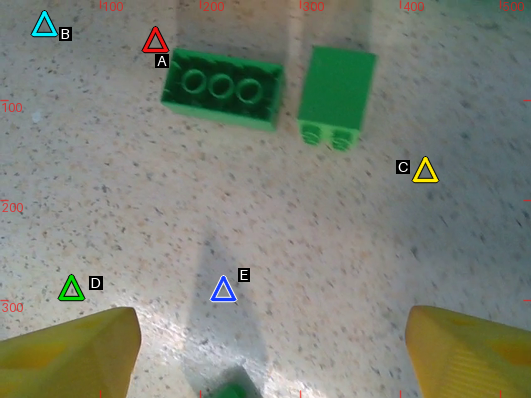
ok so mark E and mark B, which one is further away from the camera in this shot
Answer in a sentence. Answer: Of mark E and mark B, the more distant from the viewpoint is mark B.
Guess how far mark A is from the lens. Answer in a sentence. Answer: The distance between the camera and mark A comes out to 0.208 metres.
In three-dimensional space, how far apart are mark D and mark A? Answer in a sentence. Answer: The actual distance between mark D and mark A is close to 0.168 metres.
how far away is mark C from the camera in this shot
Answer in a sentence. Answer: The range from the camera to mark C is 0.176 metres.
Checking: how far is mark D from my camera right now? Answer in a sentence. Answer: The depth of mark D is 0.208 metres.
